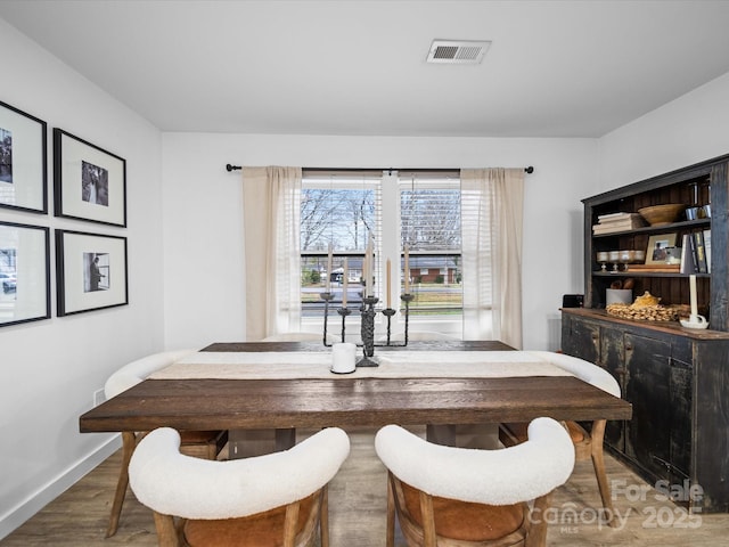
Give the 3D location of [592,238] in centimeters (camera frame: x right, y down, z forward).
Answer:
(186, -28, 292)

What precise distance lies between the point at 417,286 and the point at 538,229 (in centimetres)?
124

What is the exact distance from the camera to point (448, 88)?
7.89 feet

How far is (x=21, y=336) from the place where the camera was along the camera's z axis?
187cm

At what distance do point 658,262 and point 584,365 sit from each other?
3.82 ft

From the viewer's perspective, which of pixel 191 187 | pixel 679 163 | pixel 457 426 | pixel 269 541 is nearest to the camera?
pixel 269 541

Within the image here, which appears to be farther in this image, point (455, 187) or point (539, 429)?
point (455, 187)

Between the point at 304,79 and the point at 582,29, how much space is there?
1.56 metres

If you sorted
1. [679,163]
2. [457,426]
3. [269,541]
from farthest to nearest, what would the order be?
[679,163], [457,426], [269,541]

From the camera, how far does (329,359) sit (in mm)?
2021

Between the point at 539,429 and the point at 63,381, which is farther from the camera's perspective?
the point at 63,381

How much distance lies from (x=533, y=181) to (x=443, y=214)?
0.88 meters

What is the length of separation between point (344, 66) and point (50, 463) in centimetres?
285

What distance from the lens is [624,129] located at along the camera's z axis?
120 inches

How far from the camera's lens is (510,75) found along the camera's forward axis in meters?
2.26

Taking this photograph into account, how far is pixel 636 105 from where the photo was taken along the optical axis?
2.67m

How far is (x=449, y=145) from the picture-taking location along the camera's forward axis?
330cm

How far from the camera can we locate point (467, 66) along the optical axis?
2.16 m

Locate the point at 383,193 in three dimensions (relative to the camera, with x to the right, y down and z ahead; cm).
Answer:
(17, -73, 328)

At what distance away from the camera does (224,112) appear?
2.77 meters

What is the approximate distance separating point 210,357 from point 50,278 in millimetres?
997

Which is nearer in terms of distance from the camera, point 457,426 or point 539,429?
point 539,429

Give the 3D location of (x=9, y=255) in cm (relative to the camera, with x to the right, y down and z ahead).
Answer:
(-177, -9, 179)
